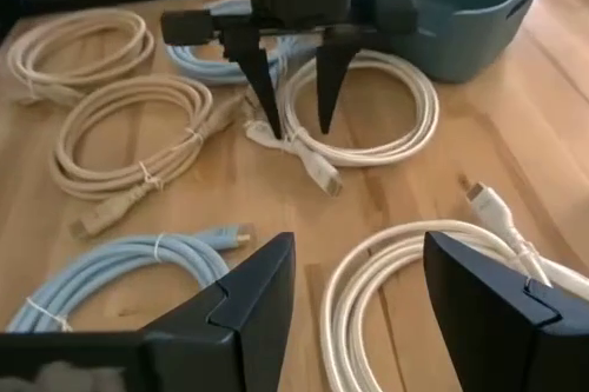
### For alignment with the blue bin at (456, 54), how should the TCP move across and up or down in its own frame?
Move the gripper 98 mm right and 48 mm up.

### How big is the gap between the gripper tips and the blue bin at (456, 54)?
286 mm away.

